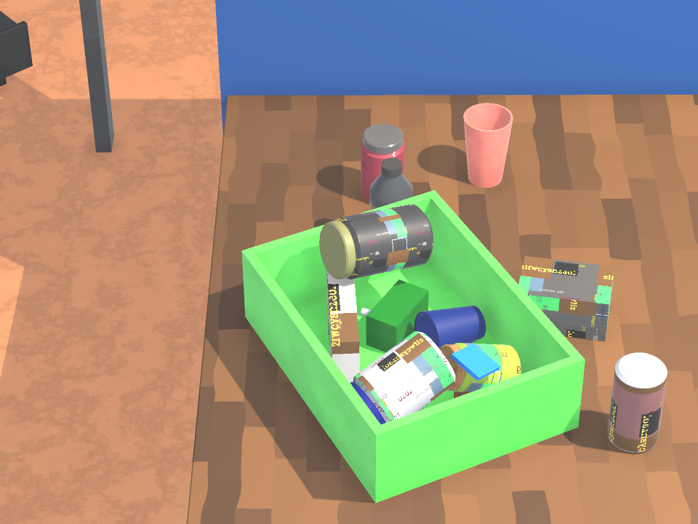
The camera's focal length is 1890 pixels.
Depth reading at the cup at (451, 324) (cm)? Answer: 255
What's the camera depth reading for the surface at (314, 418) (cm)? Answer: 250
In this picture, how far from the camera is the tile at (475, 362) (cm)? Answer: 244
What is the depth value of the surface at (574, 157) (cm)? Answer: 295
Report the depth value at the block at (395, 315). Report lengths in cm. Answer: 257
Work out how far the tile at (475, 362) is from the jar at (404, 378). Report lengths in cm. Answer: 11
